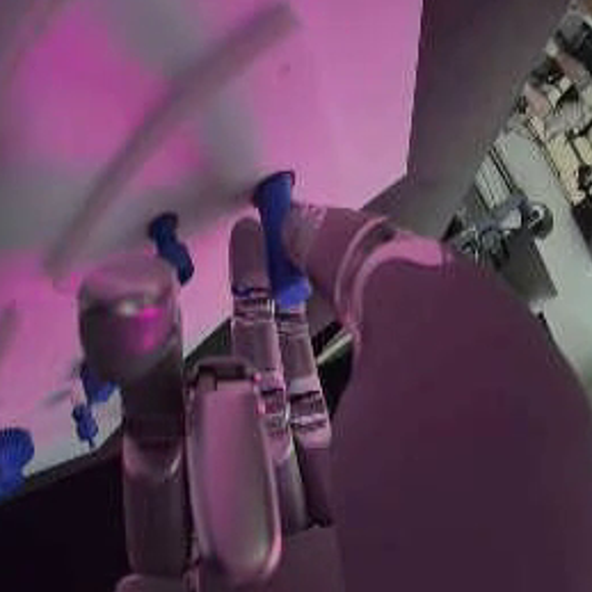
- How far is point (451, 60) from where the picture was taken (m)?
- about 0.135 m
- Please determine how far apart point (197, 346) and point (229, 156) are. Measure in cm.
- about 19.7 cm
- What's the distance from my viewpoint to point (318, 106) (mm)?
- about 117 mm
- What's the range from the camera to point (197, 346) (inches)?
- about 10.9 in
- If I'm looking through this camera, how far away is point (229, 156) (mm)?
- about 108 mm
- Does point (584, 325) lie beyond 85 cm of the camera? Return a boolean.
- true
